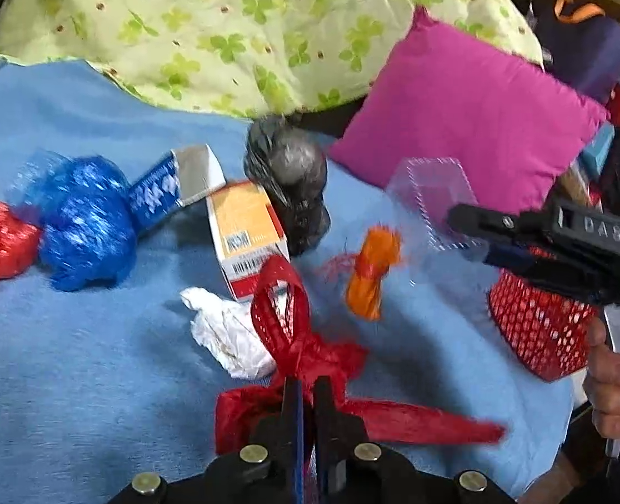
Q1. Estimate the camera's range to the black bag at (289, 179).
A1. approx. 9.8 in

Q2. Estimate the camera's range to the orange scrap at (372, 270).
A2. approx. 9.3 in

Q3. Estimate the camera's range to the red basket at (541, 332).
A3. approx. 12.3 in

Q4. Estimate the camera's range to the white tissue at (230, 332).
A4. approx. 7.3 in

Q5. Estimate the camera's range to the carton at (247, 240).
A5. approx. 8.6 in

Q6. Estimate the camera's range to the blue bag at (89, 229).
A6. approx. 7.2 in

